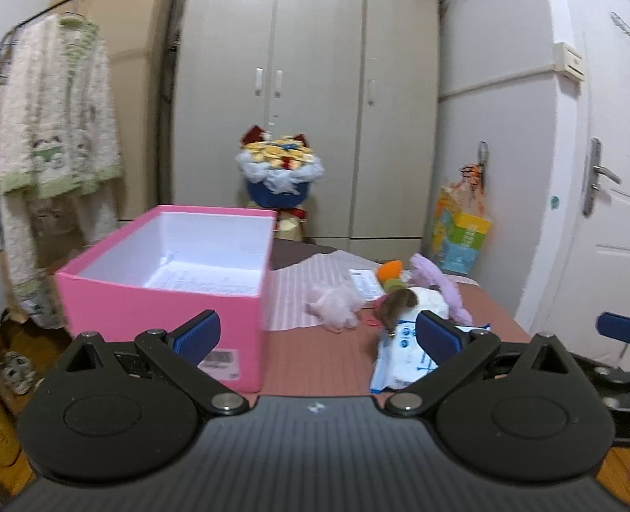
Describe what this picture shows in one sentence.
A robot gripper faces a table holding a pink box and some assorted items, with a bouquet and a tall pale wardrobe behind and clothes hanging on the left.
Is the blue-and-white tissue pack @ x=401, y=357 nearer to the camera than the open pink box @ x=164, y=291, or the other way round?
open pink box
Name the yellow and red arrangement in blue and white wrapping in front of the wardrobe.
A bouquet of flowers
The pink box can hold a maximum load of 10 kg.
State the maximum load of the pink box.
The pink box can hold a maximum load of 10 kg.
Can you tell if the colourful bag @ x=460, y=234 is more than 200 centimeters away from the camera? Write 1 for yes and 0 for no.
0
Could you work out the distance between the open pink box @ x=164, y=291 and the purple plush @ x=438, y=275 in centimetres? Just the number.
30.6
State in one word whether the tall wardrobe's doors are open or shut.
Shut
